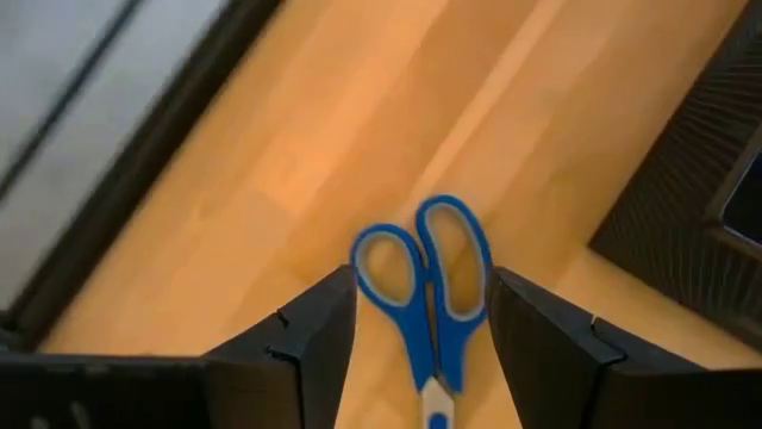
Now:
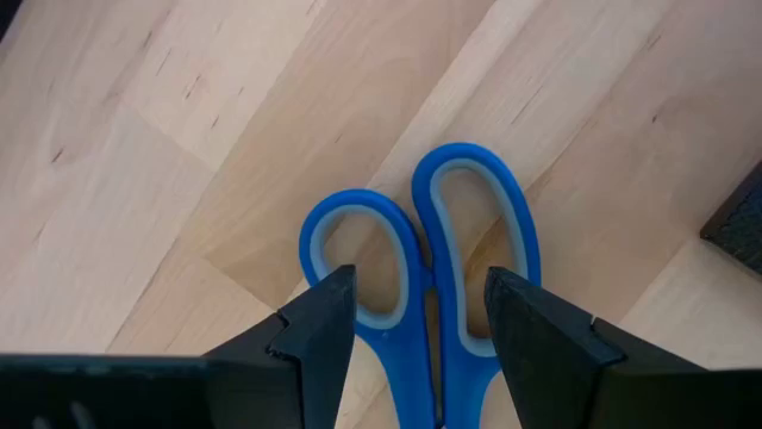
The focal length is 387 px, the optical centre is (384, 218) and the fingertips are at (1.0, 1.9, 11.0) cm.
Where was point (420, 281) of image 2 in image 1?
[422, 277]
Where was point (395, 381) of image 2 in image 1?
[409, 341]
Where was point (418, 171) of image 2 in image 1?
[419, 211]
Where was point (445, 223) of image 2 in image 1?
[436, 242]
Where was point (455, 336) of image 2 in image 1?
[444, 310]
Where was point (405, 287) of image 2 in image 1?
[413, 281]
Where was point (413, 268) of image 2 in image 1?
[418, 270]
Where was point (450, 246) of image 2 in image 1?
[439, 256]
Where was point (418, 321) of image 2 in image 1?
[421, 301]
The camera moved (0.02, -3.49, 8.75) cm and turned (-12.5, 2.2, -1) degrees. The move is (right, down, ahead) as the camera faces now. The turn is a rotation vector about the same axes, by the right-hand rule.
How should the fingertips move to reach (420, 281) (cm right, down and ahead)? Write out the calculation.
Match in image 1: (422, 277)
Lens distortion: small
With the camera's turn undone = (422, 277) rotated by (12.5, -2.2, 1) degrees = (406, 193)
Parallax in y = 193 - 281 = -88 px
Pixels from centre = 193 - 218 = -25 px
Depth = (focal length × move down - pixels from centre × move ahead) / parallax = (387 × (-3.49) - (-25) × 8.75) / (-88) = (-1350.63 - (-218.75)) / (-88) = -1131.88 / (-88) = 12.9 cm
Right of the camera = (x - centre x) × depth / focal length = (420 - 384) × 12.9 / 387 = 1.2 cm
Down from the camera = (y - centre y) × depth / focal length = (281 - 218) × 12.9 / 387 = 2.1 cm
Offset = (right, down, depth) - fingertips = (1.2, 2.1, 12.9) - (1.0, 1.9, 11.0) = (0.2, 0.2, 1.9) cm
Between the fingers? no
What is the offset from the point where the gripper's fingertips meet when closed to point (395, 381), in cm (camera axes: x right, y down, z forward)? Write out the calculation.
Match in image 1: (409, 341)
Lens distortion: small
With the camera's turn undone = (409, 341) rotated by (12.5, -2.2, 1) degrees = (392, 253)
Parallax in y = 253 - 381 = -128 px
Pixels from centre = 253 - 218 = 35 px
Depth = (focal length × move down - pixels from centre × move ahead) / parallax = (387 × (-3.49) - 35 × 8.75) / (-128) = (-1350.63 - 306.25) / (-128) = -1656.88 / (-128) = 12.9 cm
Right of the camera = (x - centre x) × depth / focal length = (395 - 384) × 12.9 / 387 = 0.4 cm
Down from the camera = (y - centre y) × depth / focal length = (381 - 218) × 12.9 / 387 = 5.4 cm
Offset = (right, down, depth) - fingertips = (0.4, 5.4, 12.9) - (1.0, 1.9, 11.0) = (-0.6, 3.5, 1.9) cm
Between the fingers? no
